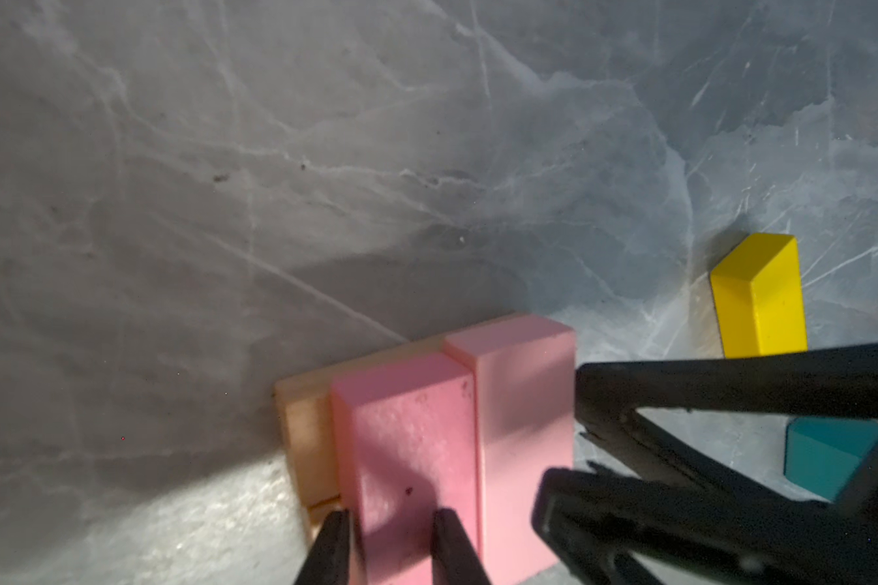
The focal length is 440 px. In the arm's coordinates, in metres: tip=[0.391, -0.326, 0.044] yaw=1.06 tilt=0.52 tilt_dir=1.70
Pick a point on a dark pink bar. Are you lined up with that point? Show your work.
Dark pink bar: at (405, 437)
Going straight down, the gripper lands at: (388, 538)
Offset right in the picture ≈ 0.003 m
Offset up in the picture ≈ 0.022 m
Picture right, in the arm's axes = (cos(yaw), sin(yaw)) = (cos(1.06), sin(1.06)) = (0.489, 0.872)
Picture up, in the arm's axes = (-sin(yaw), cos(yaw)) = (-0.872, 0.489)
Move = offset right · picture right + offset up · picture up = 0.003 · (0.489, 0.872) + 0.022 · (-0.872, 0.489) = (-0.018, 0.013) m
Goal = tip + move = (0.391, -0.326) + (-0.018, 0.013) = (0.373, -0.313) m
Distance to move = √((-0.018)² + 0.013²) = 0.022 m
Lined up (within 0.02 m)? 0.022 ≥ 0.02, so no
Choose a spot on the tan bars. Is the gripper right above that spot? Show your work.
Tan bars: at (307, 437)
Going straight down, the gripper lands at: (388, 538)
Offset right in the picture ≈ -0.014 m
Offset up in the picture ≈ 0.019 m
Picture right, in the arm's axes = (cos(yaw), sin(yaw)) = (cos(1.06), sin(1.06)) = (0.489, 0.872)
Picture up, in the arm's axes = (-sin(yaw), cos(yaw)) = (-0.872, 0.489)
Move = offset right · picture right + offset up · picture up = -0.014 · (0.489, 0.872) + 0.019 · (-0.872, 0.489) = (-0.023, -0.003) m
Goal = tip + move = (0.391, -0.326) + (-0.023, -0.003) = (0.368, -0.329) m
Distance to move = √((-0.023)² + (-0.003)²) = 0.023 m
Lined up (within 0.02 m)? 0.023 ≥ 0.02, so no
